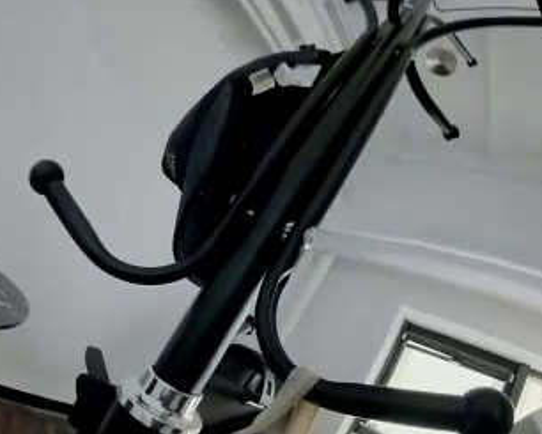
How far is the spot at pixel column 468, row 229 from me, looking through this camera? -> 5.9 ft
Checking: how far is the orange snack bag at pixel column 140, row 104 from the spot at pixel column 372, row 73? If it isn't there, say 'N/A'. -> N/A
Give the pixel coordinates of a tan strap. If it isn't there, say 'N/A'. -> column 291, row 397
